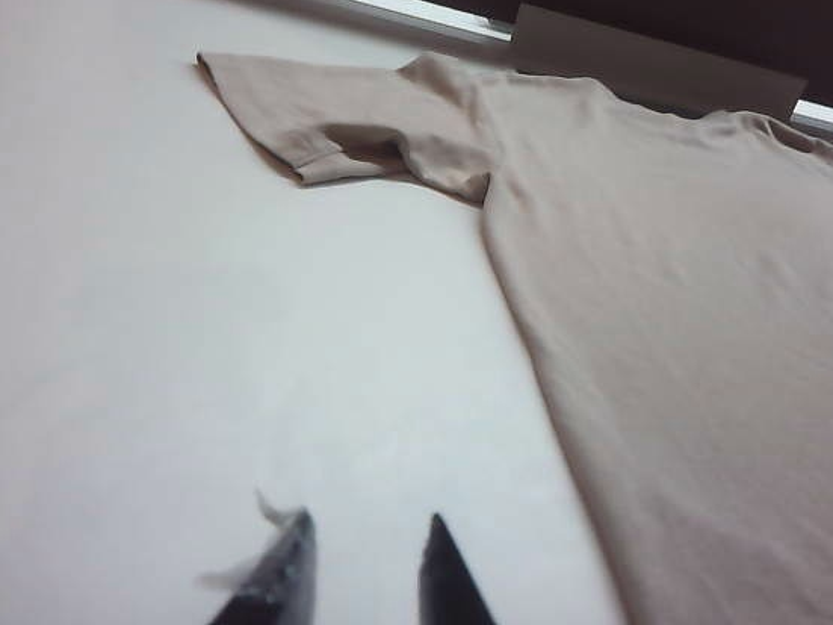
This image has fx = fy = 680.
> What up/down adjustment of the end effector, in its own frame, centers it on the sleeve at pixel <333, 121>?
The up/down offset of the sleeve at pixel <333, 121> from the tool axis, in the gripper's frame, is 61 millimeters down.
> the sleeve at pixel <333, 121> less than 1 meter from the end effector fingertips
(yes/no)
yes
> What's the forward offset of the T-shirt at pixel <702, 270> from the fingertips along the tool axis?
It's 341 millimeters.
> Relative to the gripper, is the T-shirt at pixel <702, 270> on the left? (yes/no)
no
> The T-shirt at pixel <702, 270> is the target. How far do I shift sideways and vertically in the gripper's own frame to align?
Move the gripper 186 millimeters to the right and 149 millimeters down.
